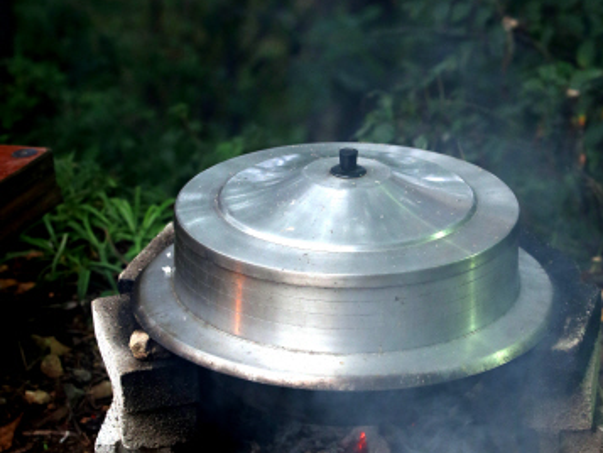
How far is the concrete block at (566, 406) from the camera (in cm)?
346.1
